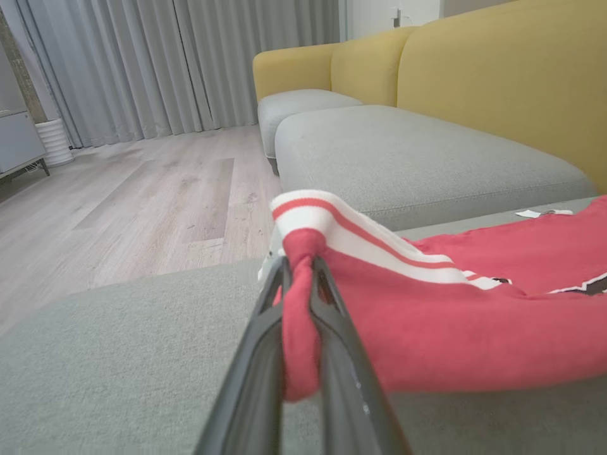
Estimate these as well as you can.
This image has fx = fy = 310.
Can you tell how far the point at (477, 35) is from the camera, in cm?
Roughly 94.6cm
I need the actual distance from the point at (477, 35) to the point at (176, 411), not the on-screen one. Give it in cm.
Roughly 119.8cm
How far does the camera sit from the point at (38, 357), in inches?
Roughly 10.1in
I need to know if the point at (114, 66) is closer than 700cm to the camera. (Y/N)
Y
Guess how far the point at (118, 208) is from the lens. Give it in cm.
Roughly 158.3cm
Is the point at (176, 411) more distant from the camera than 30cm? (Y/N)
N
